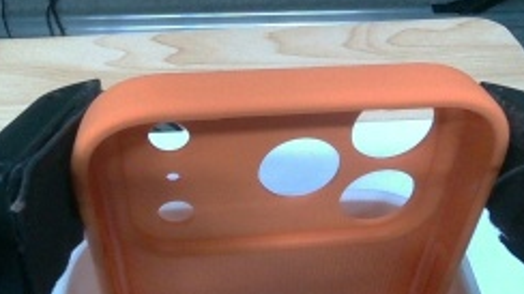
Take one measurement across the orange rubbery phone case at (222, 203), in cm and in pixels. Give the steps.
Physical size ~ 7.2 cm
Edge pixels: (80, 203), (484, 203)
Apparent size = 484 - 80 = 404 px
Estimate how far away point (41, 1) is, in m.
1.30
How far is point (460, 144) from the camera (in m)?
0.09
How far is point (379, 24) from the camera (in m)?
0.33
